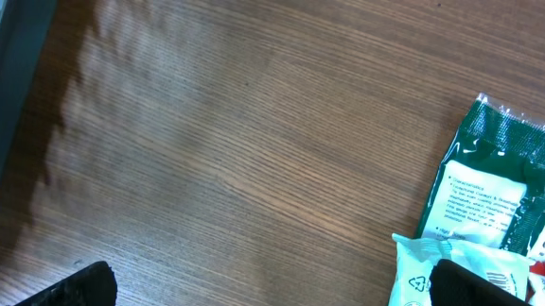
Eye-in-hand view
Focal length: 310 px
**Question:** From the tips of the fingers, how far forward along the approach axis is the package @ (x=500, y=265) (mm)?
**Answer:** Approximately 70 mm

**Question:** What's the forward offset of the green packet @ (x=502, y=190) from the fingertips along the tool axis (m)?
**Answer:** Approximately 0.103 m

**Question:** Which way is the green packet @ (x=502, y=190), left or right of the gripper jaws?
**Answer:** Right

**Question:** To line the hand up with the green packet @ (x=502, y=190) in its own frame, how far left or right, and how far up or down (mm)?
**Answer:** 150 mm right and 27 mm down

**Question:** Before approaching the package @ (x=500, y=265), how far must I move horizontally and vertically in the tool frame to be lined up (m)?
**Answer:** 0.137 m right and 0.061 m down

